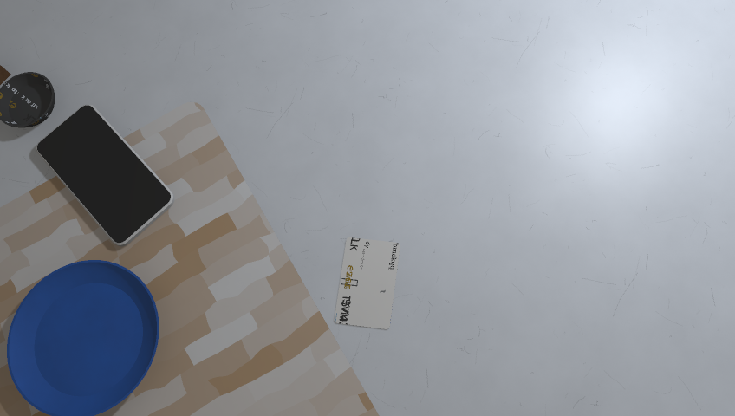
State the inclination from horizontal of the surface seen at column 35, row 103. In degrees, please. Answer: 0°
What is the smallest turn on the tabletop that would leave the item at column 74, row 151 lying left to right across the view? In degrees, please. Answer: 47°
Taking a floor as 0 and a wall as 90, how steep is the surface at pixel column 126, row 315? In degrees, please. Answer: 0°
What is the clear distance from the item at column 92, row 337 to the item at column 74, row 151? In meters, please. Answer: 0.021 m
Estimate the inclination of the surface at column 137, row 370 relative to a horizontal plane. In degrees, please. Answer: 30°
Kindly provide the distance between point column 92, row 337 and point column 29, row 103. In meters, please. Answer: 0.281 m
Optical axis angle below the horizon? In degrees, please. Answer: 71°
